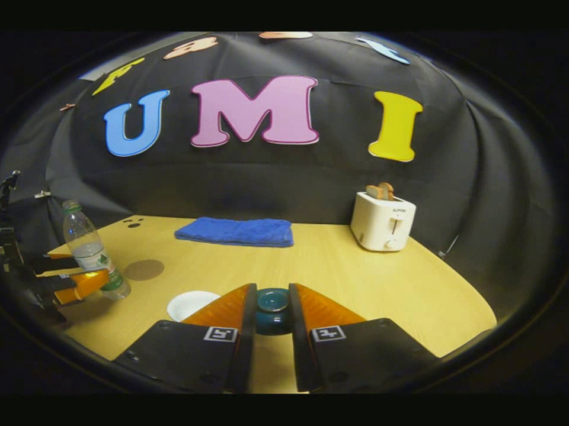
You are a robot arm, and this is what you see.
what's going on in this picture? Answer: two grippers reach over a light wooden table with a bottle, a folded cloth, a toaster and a dark teal object on it, with colorful letters on a black backdrop behind.
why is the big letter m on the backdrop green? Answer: it's actually pink, not green
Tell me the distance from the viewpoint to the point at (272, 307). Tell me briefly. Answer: It's about 10.9 cm away.
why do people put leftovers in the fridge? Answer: the cold slows down the growth of bacteria, so the food stays good for longer.
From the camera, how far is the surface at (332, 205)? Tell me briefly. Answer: 55.0 cm, roughly.
